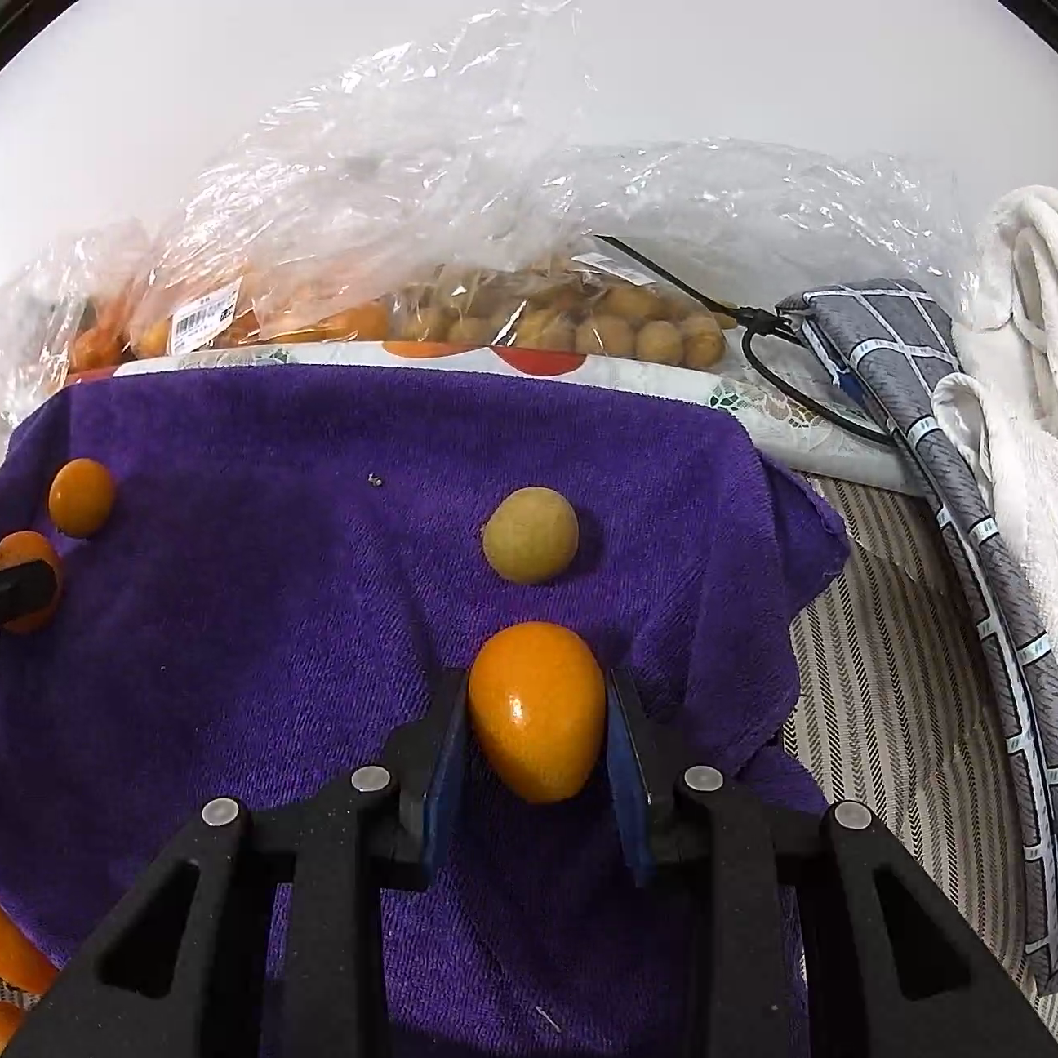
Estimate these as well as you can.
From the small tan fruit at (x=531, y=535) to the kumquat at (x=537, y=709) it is 5.0 centimetres.
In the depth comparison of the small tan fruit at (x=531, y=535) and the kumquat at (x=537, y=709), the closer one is the kumquat.
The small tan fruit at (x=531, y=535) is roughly 2.7 centimetres across.
